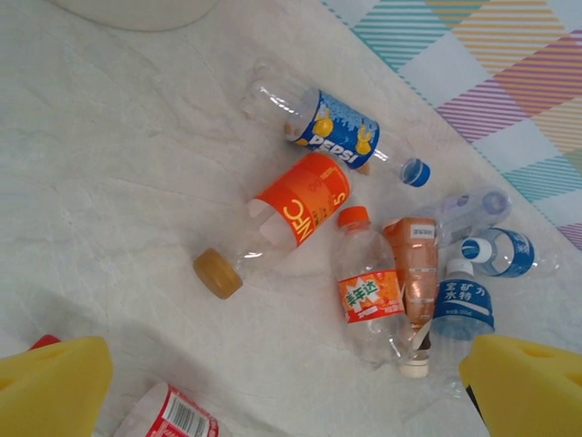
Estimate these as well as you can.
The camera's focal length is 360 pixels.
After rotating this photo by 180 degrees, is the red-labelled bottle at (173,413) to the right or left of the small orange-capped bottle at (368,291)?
Right.

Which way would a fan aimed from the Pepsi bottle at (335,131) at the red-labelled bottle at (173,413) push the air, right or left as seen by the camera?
Left.

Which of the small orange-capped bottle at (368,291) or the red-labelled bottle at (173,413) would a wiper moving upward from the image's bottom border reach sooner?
The red-labelled bottle.

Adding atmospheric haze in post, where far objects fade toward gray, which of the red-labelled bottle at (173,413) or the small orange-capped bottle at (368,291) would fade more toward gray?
The small orange-capped bottle.

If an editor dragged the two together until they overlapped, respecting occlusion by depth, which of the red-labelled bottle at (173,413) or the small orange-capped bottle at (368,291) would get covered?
The small orange-capped bottle.

